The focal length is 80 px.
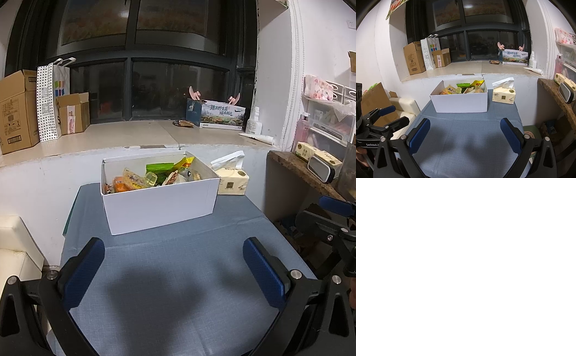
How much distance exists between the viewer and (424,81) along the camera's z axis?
70.5 cm

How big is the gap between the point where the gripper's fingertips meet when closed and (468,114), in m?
0.31

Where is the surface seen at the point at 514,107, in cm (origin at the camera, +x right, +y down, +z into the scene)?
(28.4, 7.1, 41.9)

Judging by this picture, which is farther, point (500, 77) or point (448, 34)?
point (448, 34)

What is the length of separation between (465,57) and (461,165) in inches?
44.56

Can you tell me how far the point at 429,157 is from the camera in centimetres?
24.3

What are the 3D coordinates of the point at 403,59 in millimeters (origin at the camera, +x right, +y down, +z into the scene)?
(-761, -437, 775)

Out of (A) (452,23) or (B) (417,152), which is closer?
(B) (417,152)

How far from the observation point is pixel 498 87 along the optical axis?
0.45 m

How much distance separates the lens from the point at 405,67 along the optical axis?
2.767ft

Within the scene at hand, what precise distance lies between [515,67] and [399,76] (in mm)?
1251

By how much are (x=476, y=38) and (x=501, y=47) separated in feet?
1.10

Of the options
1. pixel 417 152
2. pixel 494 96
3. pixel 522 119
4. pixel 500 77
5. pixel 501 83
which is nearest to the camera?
pixel 417 152

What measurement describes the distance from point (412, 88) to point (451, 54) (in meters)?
0.69

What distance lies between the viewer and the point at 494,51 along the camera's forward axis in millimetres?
928

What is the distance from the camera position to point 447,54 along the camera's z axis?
971mm

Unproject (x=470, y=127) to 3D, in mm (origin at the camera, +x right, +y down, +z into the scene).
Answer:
(26, 146, 360)

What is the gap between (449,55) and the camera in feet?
3.55

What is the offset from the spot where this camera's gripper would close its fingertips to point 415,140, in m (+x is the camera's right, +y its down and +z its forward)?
(-0.052, 0.011, -0.061)

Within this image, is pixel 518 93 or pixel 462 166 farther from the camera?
pixel 518 93

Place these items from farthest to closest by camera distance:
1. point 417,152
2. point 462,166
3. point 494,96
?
point 494,96, point 417,152, point 462,166

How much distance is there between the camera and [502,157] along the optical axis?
8.53 inches

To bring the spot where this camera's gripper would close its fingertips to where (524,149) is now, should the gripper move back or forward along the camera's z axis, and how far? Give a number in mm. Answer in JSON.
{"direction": "back", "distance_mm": 83}

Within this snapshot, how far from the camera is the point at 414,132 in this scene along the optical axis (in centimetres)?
7.4

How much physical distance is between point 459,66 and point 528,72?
679 mm

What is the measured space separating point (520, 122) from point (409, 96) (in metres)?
1.10

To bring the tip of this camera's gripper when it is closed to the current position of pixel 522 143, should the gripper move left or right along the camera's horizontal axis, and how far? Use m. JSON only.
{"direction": "right", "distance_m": 0.053}
